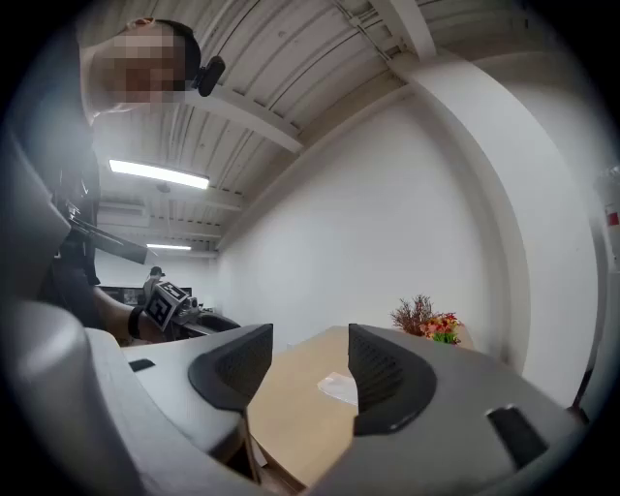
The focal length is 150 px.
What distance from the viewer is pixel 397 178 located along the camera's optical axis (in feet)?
3.242

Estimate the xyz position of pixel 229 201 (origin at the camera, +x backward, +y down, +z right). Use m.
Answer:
(-2.455, -0.880, -1.563)

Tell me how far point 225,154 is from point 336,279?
2.251 metres

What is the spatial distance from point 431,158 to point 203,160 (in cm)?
271.9

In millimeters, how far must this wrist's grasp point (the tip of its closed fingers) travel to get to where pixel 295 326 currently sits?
1728

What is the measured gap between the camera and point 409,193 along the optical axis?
3.053 ft

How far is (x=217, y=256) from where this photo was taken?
4143mm

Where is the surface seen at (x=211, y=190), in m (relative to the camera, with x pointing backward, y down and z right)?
(-2.206, -1.046, -1.800)

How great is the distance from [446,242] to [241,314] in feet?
10.674

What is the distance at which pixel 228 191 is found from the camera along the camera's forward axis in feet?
8.140

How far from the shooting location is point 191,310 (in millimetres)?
254

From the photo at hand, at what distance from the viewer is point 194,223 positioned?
127.91 inches

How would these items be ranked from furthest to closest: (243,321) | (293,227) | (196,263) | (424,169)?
(196,263) > (243,321) > (293,227) > (424,169)

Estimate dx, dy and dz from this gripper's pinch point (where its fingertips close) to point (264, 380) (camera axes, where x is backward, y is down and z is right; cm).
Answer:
(-39.1, 52.5, -20.2)

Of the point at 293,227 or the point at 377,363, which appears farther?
the point at 293,227

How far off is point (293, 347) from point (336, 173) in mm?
1562

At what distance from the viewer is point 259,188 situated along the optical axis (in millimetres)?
2268

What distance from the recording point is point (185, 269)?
383.4cm

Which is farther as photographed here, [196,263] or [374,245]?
[196,263]

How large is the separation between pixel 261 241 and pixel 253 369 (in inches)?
92.52

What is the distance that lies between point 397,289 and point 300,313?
3.472 ft

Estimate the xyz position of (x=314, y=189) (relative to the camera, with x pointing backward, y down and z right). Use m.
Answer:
(-1.571, -0.668, 0.020)

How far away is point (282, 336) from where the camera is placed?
1.743 meters

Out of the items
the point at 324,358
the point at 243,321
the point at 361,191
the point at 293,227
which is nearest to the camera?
the point at 324,358

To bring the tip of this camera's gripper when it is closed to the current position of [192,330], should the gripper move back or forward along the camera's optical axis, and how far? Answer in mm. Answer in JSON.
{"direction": "forward", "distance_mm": 101}

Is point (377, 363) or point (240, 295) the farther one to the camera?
point (240, 295)

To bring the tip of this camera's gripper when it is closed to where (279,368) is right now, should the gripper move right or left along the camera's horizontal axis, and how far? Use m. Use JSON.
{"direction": "left", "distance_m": 0.158}
